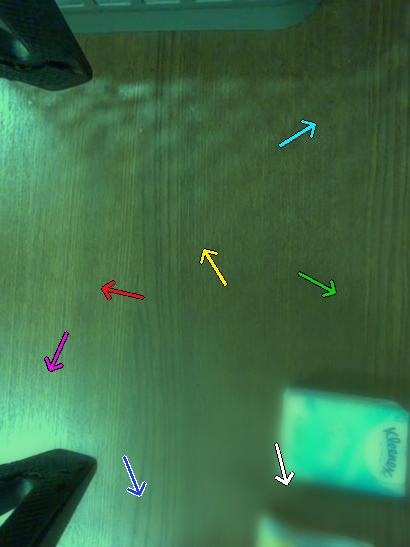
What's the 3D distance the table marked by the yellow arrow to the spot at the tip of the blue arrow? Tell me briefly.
Around 19.2 cm, point to point.
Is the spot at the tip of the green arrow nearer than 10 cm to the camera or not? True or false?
false
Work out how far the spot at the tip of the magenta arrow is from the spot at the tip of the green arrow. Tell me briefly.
Roughly 23.1 cm.
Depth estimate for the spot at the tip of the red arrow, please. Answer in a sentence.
Its depth is about 29.7 cm.
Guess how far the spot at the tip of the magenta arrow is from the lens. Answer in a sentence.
I'd estimate 30.0 cm.
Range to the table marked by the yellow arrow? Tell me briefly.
Around 28.5 cm.
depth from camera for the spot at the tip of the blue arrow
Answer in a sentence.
The depth is 27.9 cm.
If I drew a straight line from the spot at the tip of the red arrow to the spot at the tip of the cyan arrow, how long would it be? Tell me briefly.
Somewhere around 20.7 cm.
